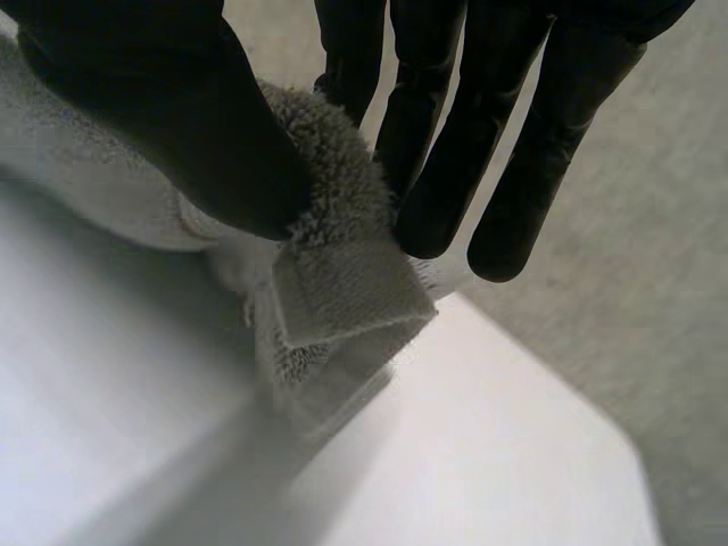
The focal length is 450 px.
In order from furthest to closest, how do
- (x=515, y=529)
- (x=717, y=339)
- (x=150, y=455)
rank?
(x=717, y=339) > (x=515, y=529) > (x=150, y=455)

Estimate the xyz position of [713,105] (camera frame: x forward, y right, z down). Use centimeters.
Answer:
(52.7, 42.0, -19.5)

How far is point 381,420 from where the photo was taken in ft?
1.398

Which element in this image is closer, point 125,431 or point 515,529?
point 125,431

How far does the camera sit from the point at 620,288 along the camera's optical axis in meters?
0.613

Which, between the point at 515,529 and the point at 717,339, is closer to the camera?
the point at 515,529

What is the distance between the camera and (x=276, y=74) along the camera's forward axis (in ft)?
2.473

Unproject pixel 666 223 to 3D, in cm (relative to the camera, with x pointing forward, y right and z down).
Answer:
(57.4, 39.5, -5.9)

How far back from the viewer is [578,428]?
59.2 cm

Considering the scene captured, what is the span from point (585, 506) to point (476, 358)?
20.0 cm

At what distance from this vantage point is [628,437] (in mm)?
646

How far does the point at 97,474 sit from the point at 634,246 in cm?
63.7

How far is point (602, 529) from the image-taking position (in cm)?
47.2

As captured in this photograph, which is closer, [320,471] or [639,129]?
[320,471]

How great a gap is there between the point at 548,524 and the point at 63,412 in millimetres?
436

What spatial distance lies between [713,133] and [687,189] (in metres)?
0.068

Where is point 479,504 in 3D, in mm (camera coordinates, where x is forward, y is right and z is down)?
(413, 111, 219)

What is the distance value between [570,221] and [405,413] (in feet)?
1.203

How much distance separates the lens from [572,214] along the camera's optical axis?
61.7 cm

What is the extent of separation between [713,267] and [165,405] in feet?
2.113

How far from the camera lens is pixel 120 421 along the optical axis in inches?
11.45

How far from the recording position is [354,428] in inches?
15.83

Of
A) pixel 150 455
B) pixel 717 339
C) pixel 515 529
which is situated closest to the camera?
pixel 150 455
